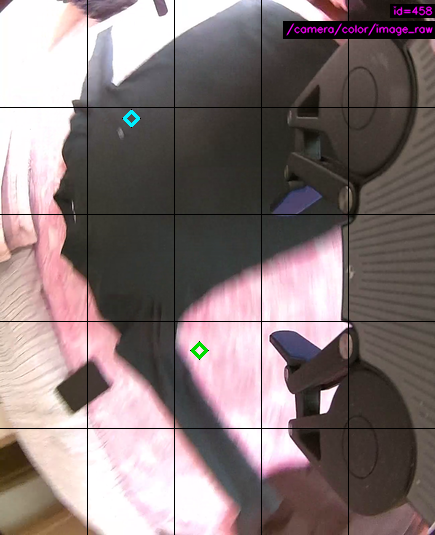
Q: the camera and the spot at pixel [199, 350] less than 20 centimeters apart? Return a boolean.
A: false
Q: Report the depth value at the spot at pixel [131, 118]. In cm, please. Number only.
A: 36.1
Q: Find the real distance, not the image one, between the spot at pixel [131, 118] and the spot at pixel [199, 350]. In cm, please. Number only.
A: 39.6
